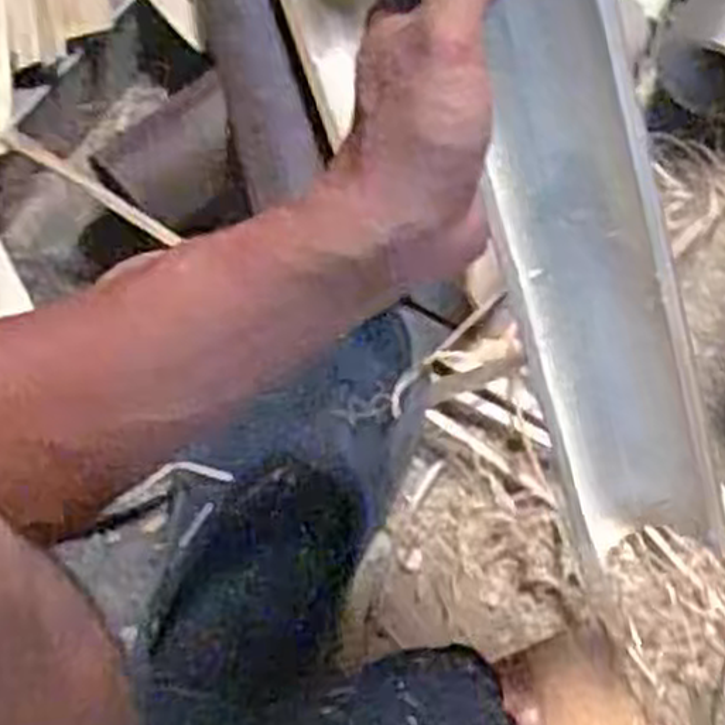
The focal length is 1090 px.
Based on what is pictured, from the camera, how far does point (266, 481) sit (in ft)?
2.071

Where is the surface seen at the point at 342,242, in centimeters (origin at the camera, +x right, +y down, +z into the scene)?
(-0.6, -4.2, 37.7)

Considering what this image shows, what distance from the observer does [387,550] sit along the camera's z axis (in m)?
0.638

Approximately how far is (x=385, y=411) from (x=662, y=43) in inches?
12.76

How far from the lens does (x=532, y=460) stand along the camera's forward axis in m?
0.641

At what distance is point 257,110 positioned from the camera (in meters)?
0.710

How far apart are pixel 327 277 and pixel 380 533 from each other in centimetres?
29.3

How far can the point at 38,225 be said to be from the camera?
2.436 feet

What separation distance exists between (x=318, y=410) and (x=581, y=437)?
0.610ft

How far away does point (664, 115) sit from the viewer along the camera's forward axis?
70.6 cm

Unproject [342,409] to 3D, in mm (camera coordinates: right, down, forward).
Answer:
(-9, 25, 628)

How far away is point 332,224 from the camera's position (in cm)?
37.8

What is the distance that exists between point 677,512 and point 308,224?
232mm

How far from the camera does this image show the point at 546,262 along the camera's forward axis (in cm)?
45.0

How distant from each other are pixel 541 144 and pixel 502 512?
0.897 feet

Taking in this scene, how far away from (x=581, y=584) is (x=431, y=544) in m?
0.092

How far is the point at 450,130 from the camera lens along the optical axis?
372 millimetres

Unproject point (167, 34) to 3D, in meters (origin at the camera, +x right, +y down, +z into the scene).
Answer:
(-0.134, -0.229, 0.768)

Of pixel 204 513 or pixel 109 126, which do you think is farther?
pixel 109 126
